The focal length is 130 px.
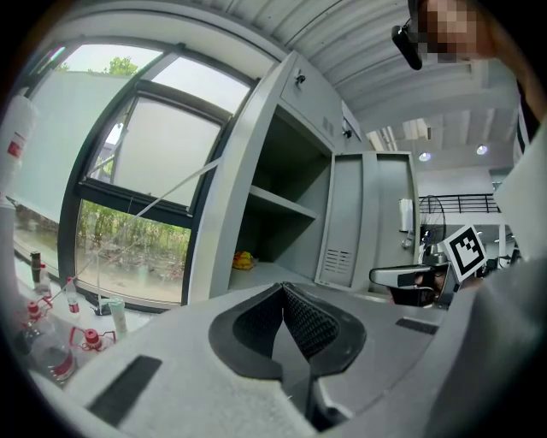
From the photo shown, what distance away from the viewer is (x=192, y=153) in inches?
30.48

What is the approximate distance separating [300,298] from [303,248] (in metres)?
0.358

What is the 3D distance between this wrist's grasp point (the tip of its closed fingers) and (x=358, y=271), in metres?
0.276

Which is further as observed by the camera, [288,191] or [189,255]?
[189,255]

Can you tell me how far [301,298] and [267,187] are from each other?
2.199ft

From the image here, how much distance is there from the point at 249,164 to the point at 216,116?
1023mm

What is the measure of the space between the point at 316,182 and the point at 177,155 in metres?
0.930

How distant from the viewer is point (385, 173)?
0.301 metres

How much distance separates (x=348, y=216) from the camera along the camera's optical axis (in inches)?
13.37

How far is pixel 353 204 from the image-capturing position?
337 millimetres

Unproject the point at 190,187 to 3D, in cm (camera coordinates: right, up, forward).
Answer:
(-57.9, 21.1, 76.0)

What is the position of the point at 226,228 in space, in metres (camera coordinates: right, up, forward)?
(-0.079, -0.015, 0.197)

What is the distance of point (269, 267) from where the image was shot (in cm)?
44.4

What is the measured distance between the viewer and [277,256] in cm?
52.5

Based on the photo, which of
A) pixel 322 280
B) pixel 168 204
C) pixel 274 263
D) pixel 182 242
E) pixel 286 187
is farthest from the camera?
pixel 182 242

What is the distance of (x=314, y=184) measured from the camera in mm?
461

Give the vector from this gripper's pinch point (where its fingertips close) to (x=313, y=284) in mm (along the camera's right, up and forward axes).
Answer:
(93, -126, 215)

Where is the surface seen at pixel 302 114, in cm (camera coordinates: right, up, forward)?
(7.6, 30.3, 30.8)

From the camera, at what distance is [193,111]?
2.361ft

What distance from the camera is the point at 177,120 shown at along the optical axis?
680 millimetres

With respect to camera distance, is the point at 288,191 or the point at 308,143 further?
the point at 288,191

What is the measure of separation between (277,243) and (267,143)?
39.8cm

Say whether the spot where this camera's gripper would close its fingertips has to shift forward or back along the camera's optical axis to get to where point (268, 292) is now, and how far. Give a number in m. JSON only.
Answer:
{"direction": "back", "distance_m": 0.020}

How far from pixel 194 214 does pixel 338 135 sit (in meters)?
0.870

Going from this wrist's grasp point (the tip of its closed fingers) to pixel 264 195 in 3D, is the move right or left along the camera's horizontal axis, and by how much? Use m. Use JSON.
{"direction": "left", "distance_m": 0.036}

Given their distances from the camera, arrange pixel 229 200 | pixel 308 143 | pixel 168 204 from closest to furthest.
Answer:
pixel 229 200 → pixel 308 143 → pixel 168 204

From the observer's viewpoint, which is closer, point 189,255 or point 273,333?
point 273,333
